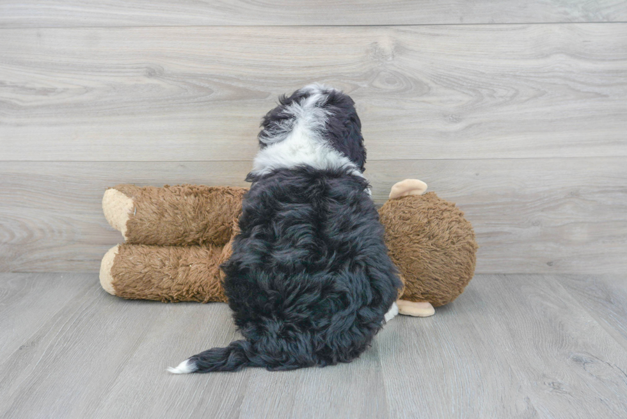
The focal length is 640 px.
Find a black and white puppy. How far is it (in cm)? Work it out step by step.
Position in the image: (307, 245)
Edge pixels: (289, 368), (327, 89)
Size in the image = sqrt((327 - 289)**2 + (368 - 89)**2) = 282 px
Physical size ~ 31.3 cm
Depth = focal length * physical size / size in the image = 640 * 31.3 / 282 = 71.0 cm
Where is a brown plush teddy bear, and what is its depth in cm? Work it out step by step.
Position in the image: (210, 225)
Edge pixels: (112, 248), (476, 248)
Size in the image = 476 - 112 = 364 px
Physical size ~ 48.5 cm
Depth = focal length * physical size / size in the image = 640 * 48.5 / 364 = 85.3 cm
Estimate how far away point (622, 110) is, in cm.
90.3
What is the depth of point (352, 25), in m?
0.879
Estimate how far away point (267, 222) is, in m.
0.727
